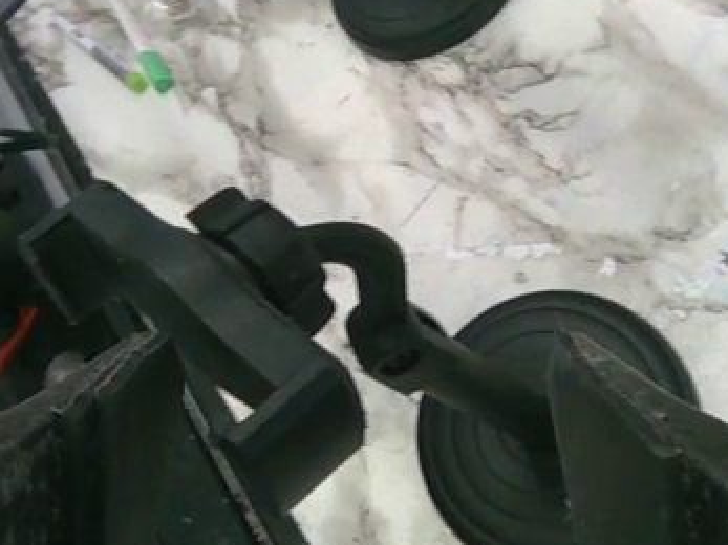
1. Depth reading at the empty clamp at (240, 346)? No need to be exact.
138 millimeters from the camera.
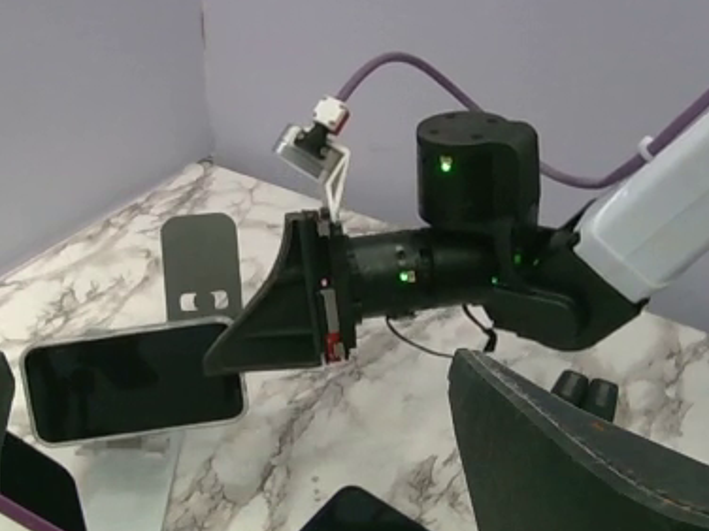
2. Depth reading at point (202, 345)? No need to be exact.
500 millimeters from the camera.
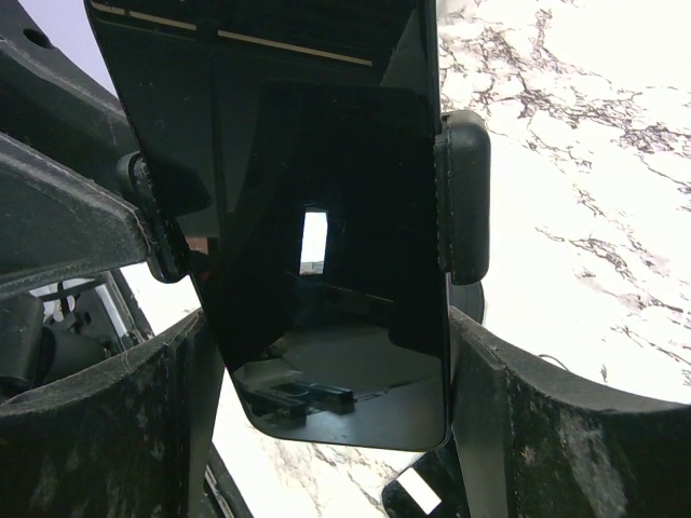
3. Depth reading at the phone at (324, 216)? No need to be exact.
98 millimeters from the camera.
